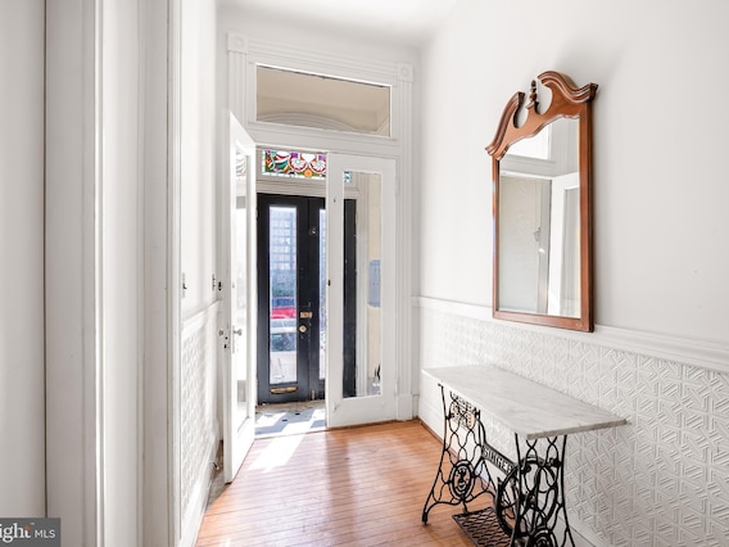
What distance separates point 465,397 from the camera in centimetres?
170

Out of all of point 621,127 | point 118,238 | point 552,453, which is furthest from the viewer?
point 552,453

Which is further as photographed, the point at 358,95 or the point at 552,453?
the point at 358,95

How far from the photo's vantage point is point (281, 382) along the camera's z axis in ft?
12.5

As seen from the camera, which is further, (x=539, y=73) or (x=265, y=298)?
(x=265, y=298)

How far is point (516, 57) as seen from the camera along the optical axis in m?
2.10

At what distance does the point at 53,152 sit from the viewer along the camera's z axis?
990 mm

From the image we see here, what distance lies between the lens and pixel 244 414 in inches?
109

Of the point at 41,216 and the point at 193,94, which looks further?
the point at 193,94

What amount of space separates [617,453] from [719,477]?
355 mm

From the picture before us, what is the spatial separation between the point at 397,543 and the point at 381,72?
10.8ft

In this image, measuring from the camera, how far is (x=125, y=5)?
50.0 inches

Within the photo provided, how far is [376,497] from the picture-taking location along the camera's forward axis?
7.20 feet

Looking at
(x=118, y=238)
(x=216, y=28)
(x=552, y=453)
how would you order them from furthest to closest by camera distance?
1. (x=216, y=28)
2. (x=552, y=453)
3. (x=118, y=238)

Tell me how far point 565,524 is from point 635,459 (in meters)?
0.54

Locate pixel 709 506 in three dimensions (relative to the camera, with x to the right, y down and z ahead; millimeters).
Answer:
(1065, 720, 1136)

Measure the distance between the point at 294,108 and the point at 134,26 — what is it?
76.9 inches

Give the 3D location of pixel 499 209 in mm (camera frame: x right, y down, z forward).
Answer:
(789, -369, 2197)

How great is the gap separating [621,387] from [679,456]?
273 millimetres

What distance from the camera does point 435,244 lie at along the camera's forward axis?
119 inches

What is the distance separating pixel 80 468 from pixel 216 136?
2.37 m

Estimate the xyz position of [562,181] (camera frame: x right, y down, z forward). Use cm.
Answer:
(92, -42, 173)

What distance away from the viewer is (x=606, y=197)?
1.52m
